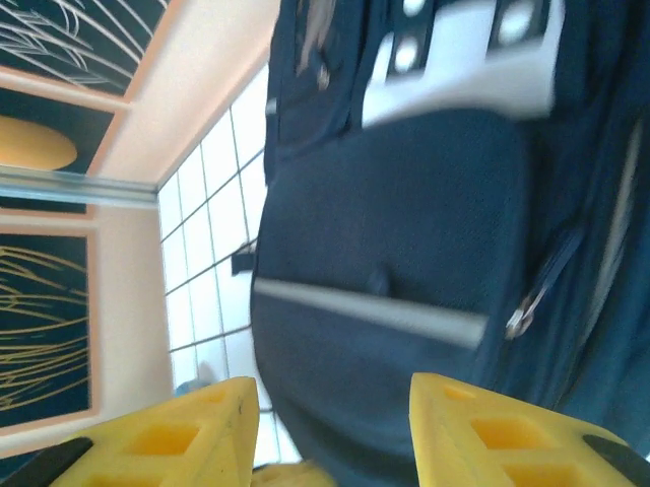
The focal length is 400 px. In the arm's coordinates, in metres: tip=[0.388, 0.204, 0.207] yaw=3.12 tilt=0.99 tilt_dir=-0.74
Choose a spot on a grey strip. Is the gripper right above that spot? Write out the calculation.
Grey strip: pixel (461, 329)
Where the gripper would land: (519, 352)
Error right in the image ≈ -0.020 m
Error up in the image ≈ 0.009 m
Image right, in the arm's axes = (cos(yaw), sin(yaw)) = (cos(3.12), sin(3.12)) = (-1.000, 0.022)
Image up, in the arm's axes = (-sin(yaw), cos(yaw)) = (-0.022, -1.000)
Move = error right × image right + error up × image up = -0.020 × (-1.000, 0.022) + 0.009 × (-0.022, -1.000) = (0.020, -0.009) m
Target = tip + move = (0.388, 0.204) + (0.020, -0.009) = (0.408, 0.195) m
Length of the move = √(0.020² + (-0.009)²) = 0.022 m
Lined up (within 0.02 m)? 0.022 ≥ 0.02, so no
